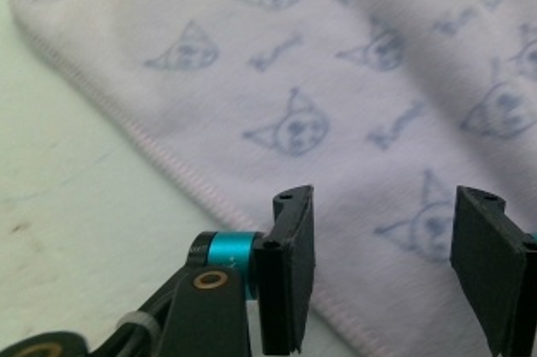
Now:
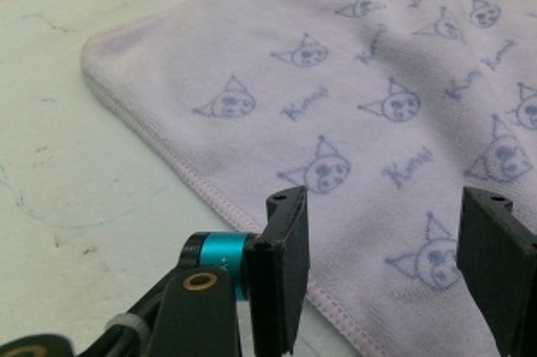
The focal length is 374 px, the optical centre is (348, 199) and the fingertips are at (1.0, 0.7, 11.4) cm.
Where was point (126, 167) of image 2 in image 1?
[65, 129]
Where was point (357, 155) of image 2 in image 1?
[336, 110]
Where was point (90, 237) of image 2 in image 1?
[20, 212]
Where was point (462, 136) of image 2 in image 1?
[457, 85]
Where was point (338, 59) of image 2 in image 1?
[314, 0]
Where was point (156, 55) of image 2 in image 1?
out of view
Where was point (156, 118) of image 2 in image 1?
[101, 72]
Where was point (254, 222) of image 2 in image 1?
[217, 189]
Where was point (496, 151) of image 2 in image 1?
[497, 100]
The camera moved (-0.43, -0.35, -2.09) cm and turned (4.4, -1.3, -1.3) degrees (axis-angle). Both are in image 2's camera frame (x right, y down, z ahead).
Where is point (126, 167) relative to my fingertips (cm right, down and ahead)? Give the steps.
Same point in image 1: (65, 129)
Lens distortion: small
Without the rotation = (65, 129) rotated by (-4.4, 1.3, 1.3) degrees = (83, 153)
Shift in x = 83 - 126 = -43 px
Pixels from centre = 83 - 348 = -265 px
Depth = (focal length * move right - pixels from centre * move ahead) / shift = (374 * (-0.43) - (-265) * (-2.09)) / (-43) = (-160.82 - 553.85) / (-43) = -714.67 / (-43) = 16.6 cm
Right of the camera = (x - centre x) * depth / focal length = (126 - 348) * 16.6 / 374 = -9.9 cm
Down from the camera = (y - centre y) * depth / focal length = (167 - 199) * 16.6 / 374 = -1.4 cm
Offset = (right, down, depth) - fingertips = (-9.9, -1.4, 16.6) - (1.0, 0.7, 11.4) = (-10.9, -2.1, 5.2) cm
Is that point where the fingertips would close? no
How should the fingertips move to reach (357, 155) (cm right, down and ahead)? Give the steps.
Same point in image 1: (336, 110)
Lens distortion: small
Without the rotation = (336, 110) rotated by (-4.4, 1.3, 1.3) degrees = (346, 140)
Shift in y = 140 - 155 = -15 px
Pixels from centre = 140 - 199 = -59 px
Depth = (focal length * move down - pixels from centre * move ahead) / shift = (374 * (-0.35) - (-59) * (-2.09)) / (-15) = (-130.9 - 123.31) / (-15) = -254.21 / (-15) = 16.9 cm
Right of the camera = (x - centre x) * depth / focal length = (357 - 348) * 16.9 / 374 = 0.4 cm
Down from the camera = (y - centre y) * depth / focal length = (155 - 199) * 16.9 / 374 = -2.0 cm
Offset = (right, down, depth) - fingertips = (0.4, -2.0, 16.9) - (1.0, 0.7, 11.4) = (-0.6, -2.7, 5.5) cm
Is that point where the fingertips would close? no
